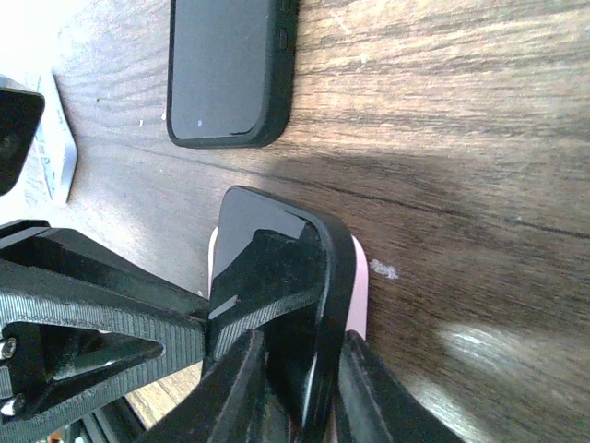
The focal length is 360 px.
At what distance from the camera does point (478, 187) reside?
8.6 cm

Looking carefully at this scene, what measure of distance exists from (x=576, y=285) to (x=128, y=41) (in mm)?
273

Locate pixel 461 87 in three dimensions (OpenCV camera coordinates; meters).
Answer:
(0.041, -0.033, 0.088)

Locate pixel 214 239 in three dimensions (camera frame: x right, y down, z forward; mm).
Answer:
(-37, 8, 168)

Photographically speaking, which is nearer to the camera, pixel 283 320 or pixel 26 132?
pixel 283 320

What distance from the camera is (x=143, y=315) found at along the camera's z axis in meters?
0.125

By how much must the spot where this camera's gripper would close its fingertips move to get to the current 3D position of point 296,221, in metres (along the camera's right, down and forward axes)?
(-0.001, -0.034, 0.003)

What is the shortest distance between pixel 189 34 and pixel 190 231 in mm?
92

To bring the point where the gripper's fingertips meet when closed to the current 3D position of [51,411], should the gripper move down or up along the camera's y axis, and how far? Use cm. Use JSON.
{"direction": "down", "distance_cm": 3.0}

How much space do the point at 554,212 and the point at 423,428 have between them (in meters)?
0.054

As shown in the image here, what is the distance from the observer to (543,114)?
0.076m

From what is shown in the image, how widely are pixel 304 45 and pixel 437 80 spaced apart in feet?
0.174

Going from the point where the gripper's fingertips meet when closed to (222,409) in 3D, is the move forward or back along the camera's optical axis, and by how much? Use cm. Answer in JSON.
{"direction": "back", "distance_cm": 3.8}

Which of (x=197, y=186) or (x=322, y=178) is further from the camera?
(x=197, y=186)

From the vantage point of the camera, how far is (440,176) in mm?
92

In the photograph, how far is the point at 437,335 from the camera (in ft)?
0.308

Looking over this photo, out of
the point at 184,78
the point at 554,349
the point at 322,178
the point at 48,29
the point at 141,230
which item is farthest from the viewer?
the point at 48,29

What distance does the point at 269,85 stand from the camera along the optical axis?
0.401 feet

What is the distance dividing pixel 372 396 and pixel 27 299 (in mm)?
108

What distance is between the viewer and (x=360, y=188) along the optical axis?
0.110 metres

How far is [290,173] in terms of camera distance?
0.132m

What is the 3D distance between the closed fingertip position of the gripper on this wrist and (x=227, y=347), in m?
0.034

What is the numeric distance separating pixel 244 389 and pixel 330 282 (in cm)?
2.9

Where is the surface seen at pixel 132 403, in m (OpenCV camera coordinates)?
(-0.114, 0.129, 0.252)

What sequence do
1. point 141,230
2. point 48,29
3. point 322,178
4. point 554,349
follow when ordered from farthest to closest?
point 48,29 > point 141,230 > point 322,178 > point 554,349

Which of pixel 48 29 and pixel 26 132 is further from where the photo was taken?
pixel 48 29

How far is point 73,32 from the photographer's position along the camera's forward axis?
1.103ft
